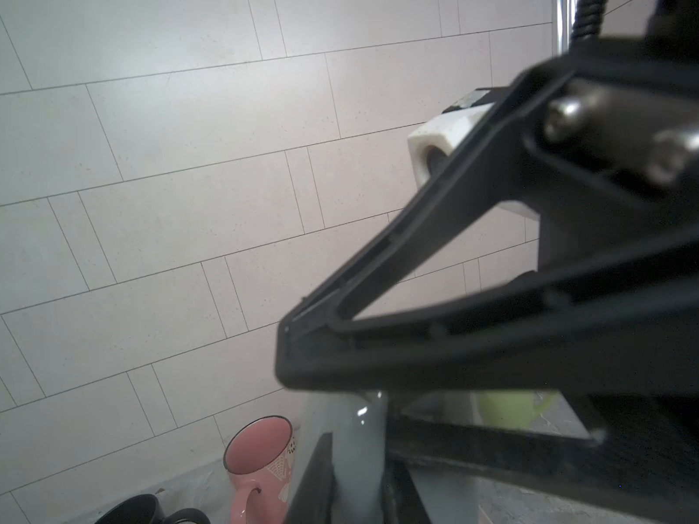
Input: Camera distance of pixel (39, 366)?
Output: 44.1 centimetres
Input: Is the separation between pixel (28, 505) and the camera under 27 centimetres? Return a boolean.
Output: false
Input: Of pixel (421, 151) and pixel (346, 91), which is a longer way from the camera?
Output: pixel (346, 91)
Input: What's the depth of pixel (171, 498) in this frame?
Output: 45.2 centimetres
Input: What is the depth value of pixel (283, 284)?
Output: 52.1 centimetres
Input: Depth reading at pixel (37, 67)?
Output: 39.8 centimetres
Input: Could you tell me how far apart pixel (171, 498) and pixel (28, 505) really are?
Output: 22.6 centimetres
